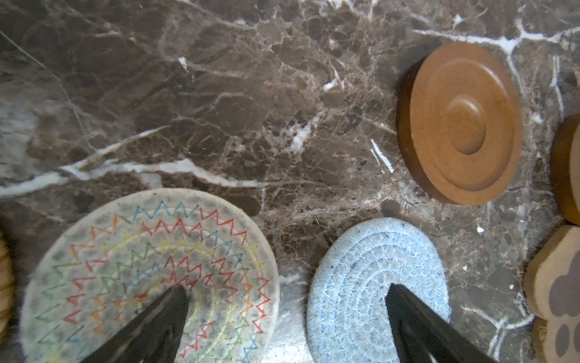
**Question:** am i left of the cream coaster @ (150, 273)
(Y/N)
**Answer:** N.

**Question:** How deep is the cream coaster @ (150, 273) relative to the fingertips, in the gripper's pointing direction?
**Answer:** 0.006 m.

